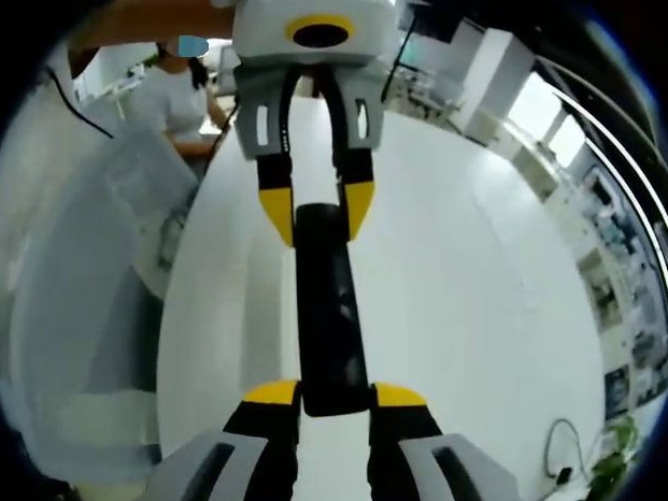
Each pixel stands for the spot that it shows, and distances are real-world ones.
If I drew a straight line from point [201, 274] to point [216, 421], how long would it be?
About 17 centimetres

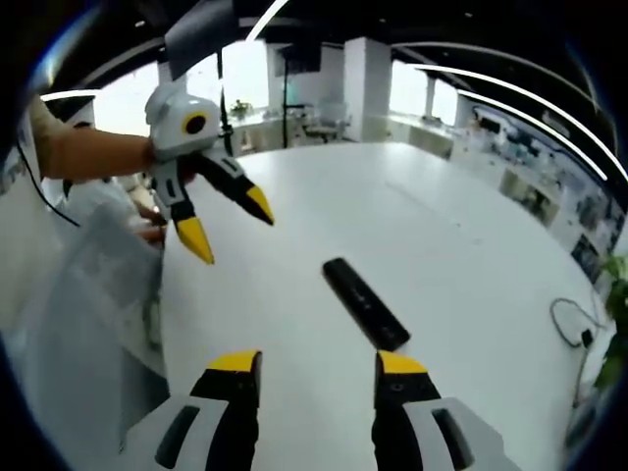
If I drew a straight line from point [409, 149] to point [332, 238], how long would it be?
About 88 centimetres

